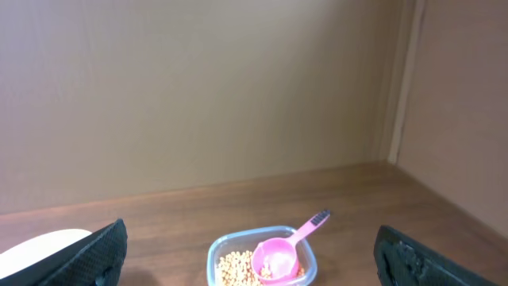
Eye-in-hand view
**Question:** Please state the horizontal and vertical adjustment that aligns the gripper's axis with the bowl at pixel (240, 241). (in centimeters)
**Answer:** 2.0 centimetres left, 26.3 centimetres down

**Question:** What is the two-direction offset between the gripper axis and the scoop at pixel (274, 255) (centimeters)?
**Answer:** 3.7 centimetres right, 27.8 centimetres down

